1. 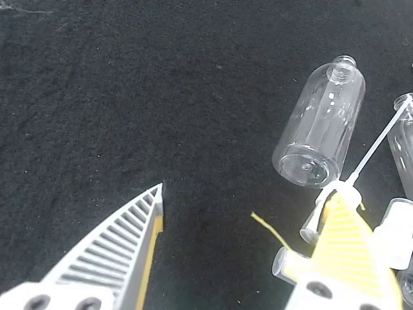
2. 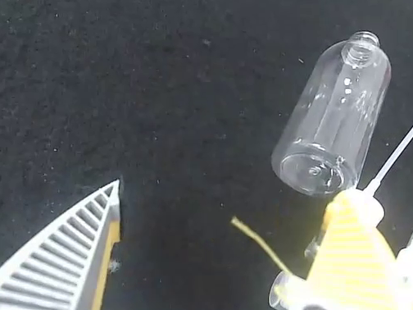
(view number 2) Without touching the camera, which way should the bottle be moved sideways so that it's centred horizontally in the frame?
left
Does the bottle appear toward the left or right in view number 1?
right
